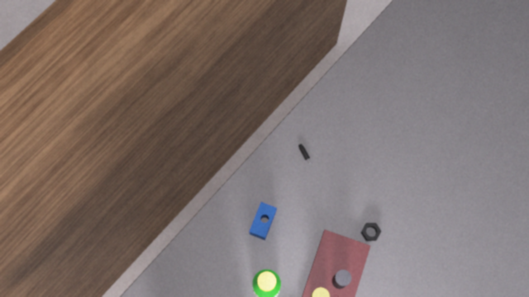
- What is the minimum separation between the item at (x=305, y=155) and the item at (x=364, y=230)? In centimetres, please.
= 16
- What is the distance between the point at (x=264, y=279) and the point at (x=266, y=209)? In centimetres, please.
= 18
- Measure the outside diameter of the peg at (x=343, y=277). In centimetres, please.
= 3
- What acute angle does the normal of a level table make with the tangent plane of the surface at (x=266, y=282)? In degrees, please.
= 90
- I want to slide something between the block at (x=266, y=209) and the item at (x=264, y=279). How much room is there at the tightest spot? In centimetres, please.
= 7
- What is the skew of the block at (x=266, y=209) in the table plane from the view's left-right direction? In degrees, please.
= 69
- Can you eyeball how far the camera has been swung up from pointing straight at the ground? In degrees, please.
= 17
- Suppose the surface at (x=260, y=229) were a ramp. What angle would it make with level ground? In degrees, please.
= 1
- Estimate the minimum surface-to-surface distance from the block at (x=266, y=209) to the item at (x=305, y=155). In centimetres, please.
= 11
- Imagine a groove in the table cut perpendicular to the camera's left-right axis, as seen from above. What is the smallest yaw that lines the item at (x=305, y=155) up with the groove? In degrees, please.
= 27
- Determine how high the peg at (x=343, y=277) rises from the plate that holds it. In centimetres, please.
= 6
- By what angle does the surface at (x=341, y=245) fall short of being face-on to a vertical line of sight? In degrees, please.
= 0
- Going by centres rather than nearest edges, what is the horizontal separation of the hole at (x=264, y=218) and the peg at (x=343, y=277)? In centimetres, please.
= 18
